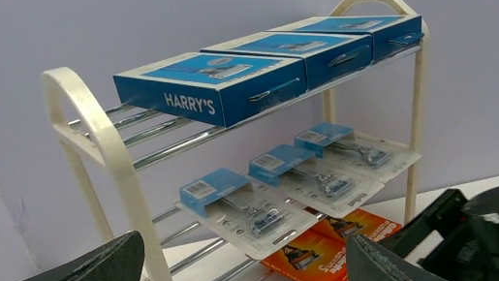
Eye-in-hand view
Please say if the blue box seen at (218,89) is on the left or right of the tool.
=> left
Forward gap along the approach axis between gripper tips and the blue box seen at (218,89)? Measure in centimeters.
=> 18.1
